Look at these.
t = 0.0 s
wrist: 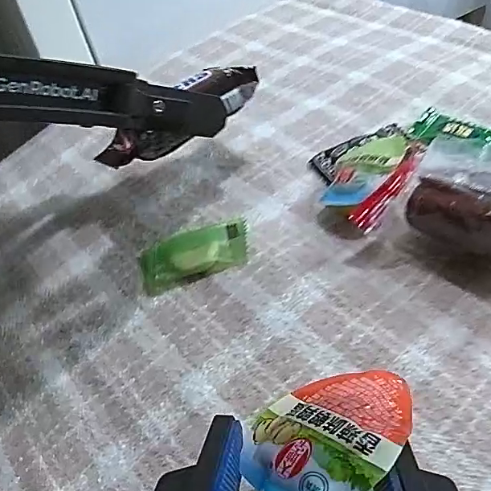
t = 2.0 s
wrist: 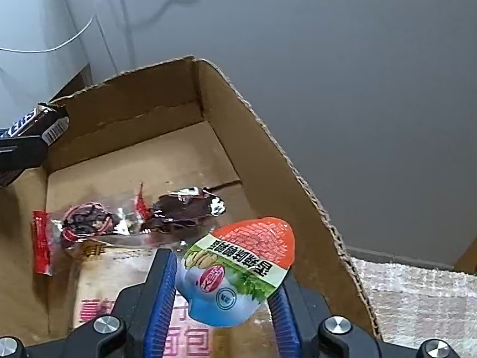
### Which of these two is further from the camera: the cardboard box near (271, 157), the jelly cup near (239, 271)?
I think the cardboard box.

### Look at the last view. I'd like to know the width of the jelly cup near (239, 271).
Maybe 1.6 in.

